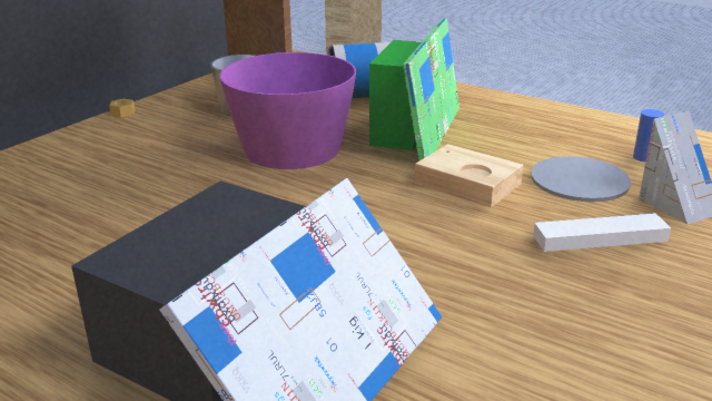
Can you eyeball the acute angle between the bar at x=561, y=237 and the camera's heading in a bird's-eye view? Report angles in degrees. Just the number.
82
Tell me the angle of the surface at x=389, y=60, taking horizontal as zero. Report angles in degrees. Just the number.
2
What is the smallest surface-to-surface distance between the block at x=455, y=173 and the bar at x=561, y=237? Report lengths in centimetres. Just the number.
6
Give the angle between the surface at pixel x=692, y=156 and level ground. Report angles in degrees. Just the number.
55
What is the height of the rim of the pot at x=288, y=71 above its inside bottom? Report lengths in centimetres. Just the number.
8
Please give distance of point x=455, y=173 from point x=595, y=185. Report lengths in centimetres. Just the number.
14
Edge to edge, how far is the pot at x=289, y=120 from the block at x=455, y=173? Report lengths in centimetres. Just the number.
9
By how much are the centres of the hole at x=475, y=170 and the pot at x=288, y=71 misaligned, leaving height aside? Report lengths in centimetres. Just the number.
21
